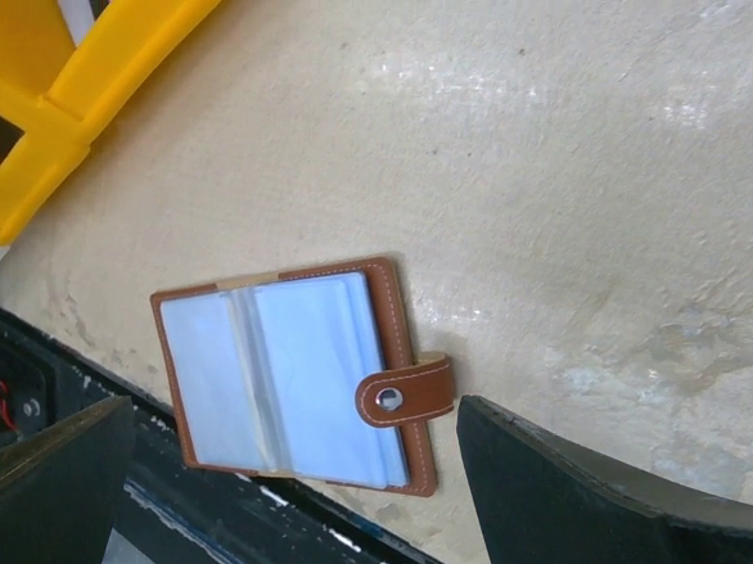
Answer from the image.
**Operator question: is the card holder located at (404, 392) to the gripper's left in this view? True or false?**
false

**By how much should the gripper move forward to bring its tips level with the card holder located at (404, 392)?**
about 1.5 inches

